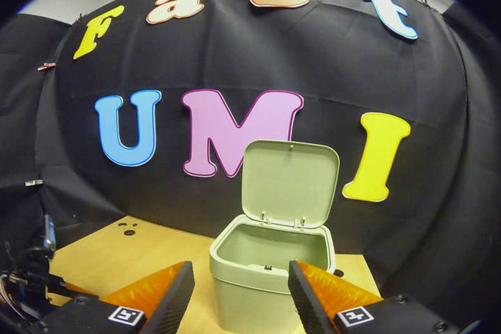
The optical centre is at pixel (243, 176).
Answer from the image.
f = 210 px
(1) Can you work out the 3D position of the lid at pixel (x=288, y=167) relative to the camera? Please use x right, y down, z forward and give the numbers in cm.
Solution: [8.9, -2.5, 38.5]
